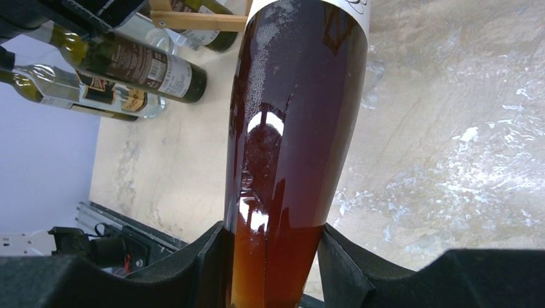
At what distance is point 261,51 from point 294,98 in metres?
0.02

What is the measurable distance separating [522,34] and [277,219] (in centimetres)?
29.0

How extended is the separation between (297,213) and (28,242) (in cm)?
54.9

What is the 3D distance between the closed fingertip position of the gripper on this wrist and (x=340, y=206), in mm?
203

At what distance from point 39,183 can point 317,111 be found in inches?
34.08

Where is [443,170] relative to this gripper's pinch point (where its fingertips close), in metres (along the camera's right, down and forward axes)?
(0.166, -0.023, 0.126)

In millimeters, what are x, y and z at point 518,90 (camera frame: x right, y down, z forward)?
(214, -60, 244)

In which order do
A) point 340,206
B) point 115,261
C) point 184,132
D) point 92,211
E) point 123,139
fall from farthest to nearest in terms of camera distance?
point 92,211 → point 123,139 → point 115,261 → point 184,132 → point 340,206

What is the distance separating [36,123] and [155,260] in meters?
0.48

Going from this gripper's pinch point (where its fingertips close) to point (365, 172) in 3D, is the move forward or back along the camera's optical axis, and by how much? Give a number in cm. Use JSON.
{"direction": "forward", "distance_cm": 17.3}

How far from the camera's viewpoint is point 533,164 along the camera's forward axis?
0.23 meters

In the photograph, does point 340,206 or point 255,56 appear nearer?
point 255,56

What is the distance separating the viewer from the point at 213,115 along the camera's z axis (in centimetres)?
48.7

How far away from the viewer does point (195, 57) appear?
539 mm

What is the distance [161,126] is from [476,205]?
1.808 ft

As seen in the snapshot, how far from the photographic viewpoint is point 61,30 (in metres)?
0.34

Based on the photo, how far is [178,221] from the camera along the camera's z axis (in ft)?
1.70

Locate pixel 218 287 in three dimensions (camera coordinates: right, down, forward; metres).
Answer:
(-0.022, 0.049, 0.104)

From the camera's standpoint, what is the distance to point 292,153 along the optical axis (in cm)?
11.1

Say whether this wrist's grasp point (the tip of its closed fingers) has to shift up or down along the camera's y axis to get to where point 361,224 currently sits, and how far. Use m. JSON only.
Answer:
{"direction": "down", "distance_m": 0.040}

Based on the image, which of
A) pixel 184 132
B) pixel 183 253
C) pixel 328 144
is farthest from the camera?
pixel 184 132

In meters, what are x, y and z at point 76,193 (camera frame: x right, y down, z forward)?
(-0.562, 0.101, 0.770)

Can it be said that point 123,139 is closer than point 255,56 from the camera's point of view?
No

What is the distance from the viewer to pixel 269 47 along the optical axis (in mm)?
110

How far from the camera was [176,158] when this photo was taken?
1.776 feet

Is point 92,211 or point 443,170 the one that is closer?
point 443,170

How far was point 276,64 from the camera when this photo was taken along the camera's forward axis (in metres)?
0.11
